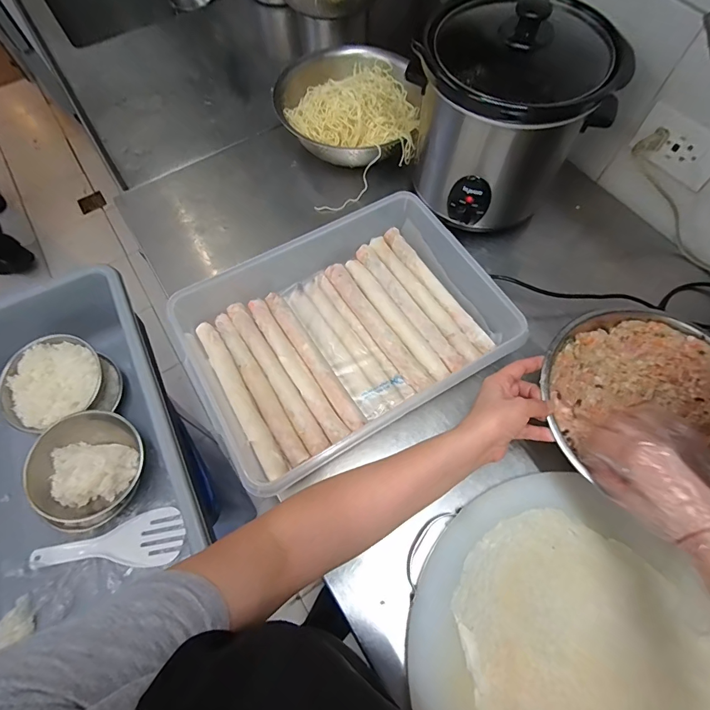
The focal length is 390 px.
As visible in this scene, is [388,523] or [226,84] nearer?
[388,523]

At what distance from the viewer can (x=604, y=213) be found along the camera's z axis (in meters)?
0.675

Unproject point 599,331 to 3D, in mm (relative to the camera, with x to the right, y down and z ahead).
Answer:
(297, -28, 475)

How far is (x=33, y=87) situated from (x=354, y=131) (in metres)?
2.314

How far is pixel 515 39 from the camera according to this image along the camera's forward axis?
0.450 m

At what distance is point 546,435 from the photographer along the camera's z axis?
1.359 ft

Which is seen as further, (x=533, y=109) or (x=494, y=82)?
(x=494, y=82)

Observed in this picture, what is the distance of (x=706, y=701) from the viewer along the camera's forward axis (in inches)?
14.50

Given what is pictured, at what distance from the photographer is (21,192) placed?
5.972ft

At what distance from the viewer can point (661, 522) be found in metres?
0.318

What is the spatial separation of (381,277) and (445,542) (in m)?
0.340

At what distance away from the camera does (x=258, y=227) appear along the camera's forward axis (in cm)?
65.4

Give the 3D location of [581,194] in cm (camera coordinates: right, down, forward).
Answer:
(39.4, -28.0, 68.0)

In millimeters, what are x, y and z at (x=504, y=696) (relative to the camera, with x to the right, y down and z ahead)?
(143, 327, 374)

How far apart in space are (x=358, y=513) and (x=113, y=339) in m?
0.731

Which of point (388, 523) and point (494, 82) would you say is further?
point (494, 82)

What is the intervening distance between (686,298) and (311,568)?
622 millimetres

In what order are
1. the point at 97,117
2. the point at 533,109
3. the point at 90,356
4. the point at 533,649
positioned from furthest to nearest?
the point at 97,117 > the point at 90,356 > the point at 533,109 > the point at 533,649

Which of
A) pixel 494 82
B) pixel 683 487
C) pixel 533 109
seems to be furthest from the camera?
pixel 494 82

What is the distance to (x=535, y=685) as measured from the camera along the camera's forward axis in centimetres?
37.8

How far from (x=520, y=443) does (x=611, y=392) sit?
0.119m

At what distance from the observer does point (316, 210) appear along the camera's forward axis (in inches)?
25.61

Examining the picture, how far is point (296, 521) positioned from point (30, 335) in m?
0.709
